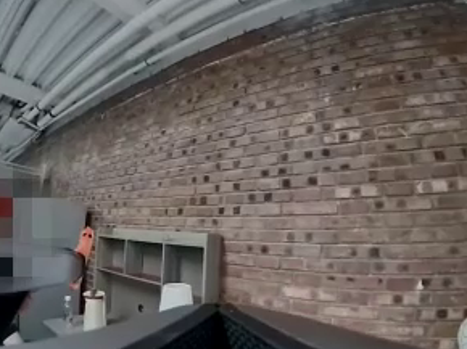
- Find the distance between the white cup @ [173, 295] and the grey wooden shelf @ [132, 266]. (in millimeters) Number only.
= 556
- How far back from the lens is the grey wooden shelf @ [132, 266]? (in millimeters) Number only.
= 1357
